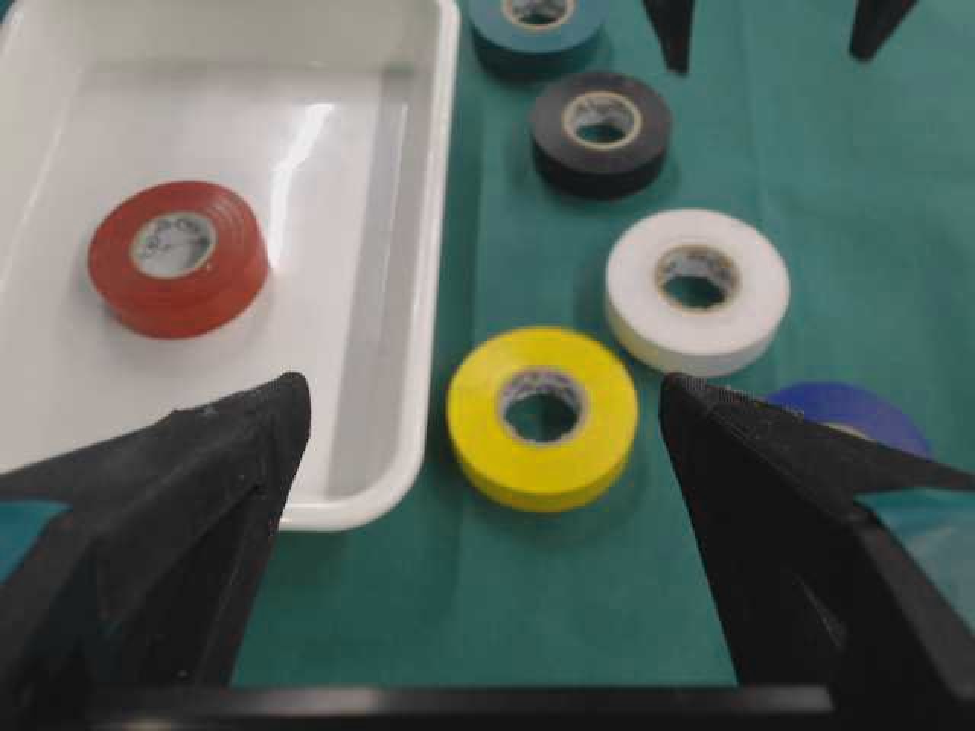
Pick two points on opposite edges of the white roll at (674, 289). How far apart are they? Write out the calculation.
Real size: about 7.5 cm
Edge pixels: (607, 281), (787, 303)
Size in pixels = sqrt((787 - 607)^2 + (303 - 281)^2) = 181 px
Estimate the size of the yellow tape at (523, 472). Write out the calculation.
Real size: about 7.4 cm
Edge pixels: (448, 419), (637, 419)
Size in pixels = 637 - 448 = 189 px
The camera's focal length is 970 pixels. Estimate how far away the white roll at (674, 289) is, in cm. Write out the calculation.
Distance = focal length * real size / size in pixels = 970 * 7.5 / 181 = 40.2 cm
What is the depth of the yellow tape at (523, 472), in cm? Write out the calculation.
Distance = focal length * real size / size in pixels = 970 * 7.4 / 189 = 38.0 cm
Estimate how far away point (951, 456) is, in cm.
38.6
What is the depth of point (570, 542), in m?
0.372
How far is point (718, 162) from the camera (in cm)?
47.1
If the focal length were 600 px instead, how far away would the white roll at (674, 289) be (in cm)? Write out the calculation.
Distance = focal length * real size / size in pixels = 600 * 7.5 / 181 = 24.9 cm
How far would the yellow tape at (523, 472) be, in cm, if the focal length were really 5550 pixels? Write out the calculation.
Distance = focal length * real size / size in pixels = 5550 * 7.4 / 189 = 217.3 cm
